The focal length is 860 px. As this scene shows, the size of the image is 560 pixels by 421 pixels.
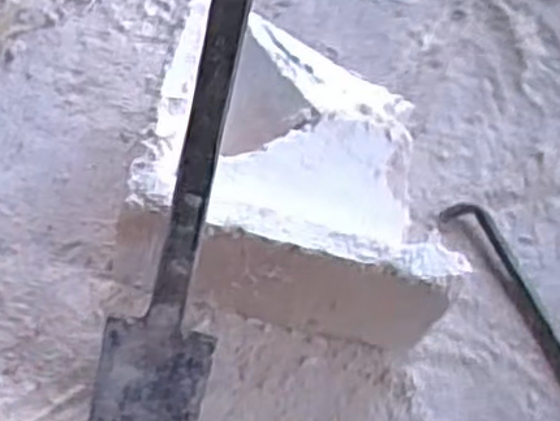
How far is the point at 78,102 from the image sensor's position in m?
0.618

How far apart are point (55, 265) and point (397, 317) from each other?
0.219 meters

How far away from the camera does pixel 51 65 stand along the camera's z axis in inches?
24.75

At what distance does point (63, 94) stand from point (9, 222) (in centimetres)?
11.3

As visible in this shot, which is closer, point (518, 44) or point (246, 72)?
point (246, 72)

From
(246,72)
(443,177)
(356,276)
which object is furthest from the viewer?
(443,177)

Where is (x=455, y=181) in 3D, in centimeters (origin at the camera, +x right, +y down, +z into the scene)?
(12.7, -2.1, 64.7)

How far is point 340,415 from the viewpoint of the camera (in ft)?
1.792

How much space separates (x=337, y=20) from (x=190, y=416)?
0.367 m

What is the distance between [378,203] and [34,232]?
0.736 feet

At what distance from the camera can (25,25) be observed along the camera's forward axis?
64.4 centimetres

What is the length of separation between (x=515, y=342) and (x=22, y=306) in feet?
1.060

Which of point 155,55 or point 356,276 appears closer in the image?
point 356,276

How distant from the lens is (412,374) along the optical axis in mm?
566

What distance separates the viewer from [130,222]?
48.2 centimetres

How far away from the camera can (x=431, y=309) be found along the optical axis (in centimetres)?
50.7

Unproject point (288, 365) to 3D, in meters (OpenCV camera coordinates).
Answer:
(0.005, 0.099, 0.551)

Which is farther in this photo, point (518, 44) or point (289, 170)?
point (518, 44)

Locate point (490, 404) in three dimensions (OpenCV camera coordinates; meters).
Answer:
(0.133, 0.124, 0.568)

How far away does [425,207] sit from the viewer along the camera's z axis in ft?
2.076

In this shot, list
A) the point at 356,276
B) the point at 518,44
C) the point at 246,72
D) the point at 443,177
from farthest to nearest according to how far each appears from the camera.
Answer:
the point at 518,44 > the point at 443,177 > the point at 246,72 > the point at 356,276

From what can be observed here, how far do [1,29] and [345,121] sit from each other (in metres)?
0.280

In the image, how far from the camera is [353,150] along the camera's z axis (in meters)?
0.542
